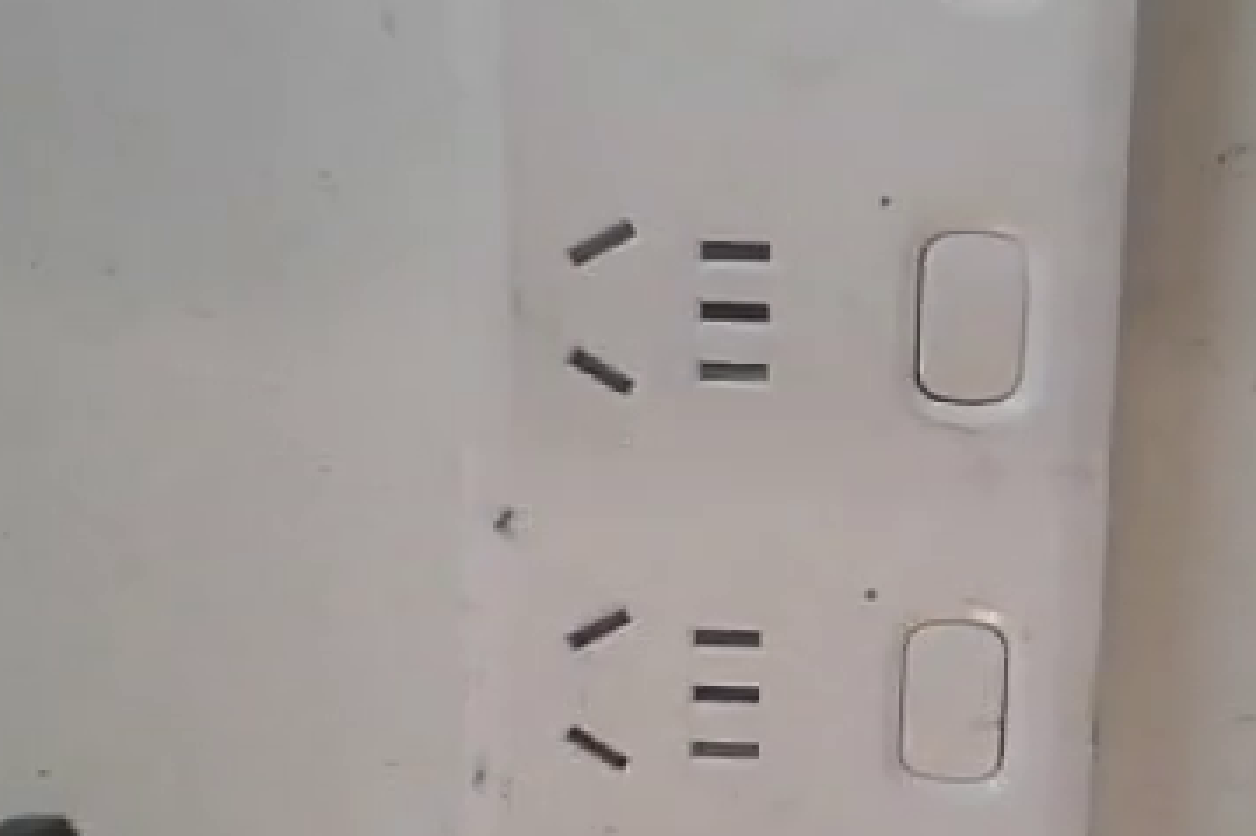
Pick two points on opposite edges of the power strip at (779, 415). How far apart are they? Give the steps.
Real size ≈ 6.5 cm
Edges: (500, 402), (1111, 431)
Apparent size = √((1111 - 500)² + (431 - 402)²) = 612 px
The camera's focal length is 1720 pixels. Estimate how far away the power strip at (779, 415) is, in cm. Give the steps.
Distance = focal length × real size / apparent size = 1720 × 6.5 / 612 = 18.3 cm
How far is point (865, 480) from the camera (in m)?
0.18
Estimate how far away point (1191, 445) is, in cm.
20.9
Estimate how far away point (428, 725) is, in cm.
21.9
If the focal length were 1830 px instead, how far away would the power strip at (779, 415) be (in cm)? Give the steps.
Distance = focal length × real size / apparent size = 1830 × 6.5 / 612 = 19.4 cm
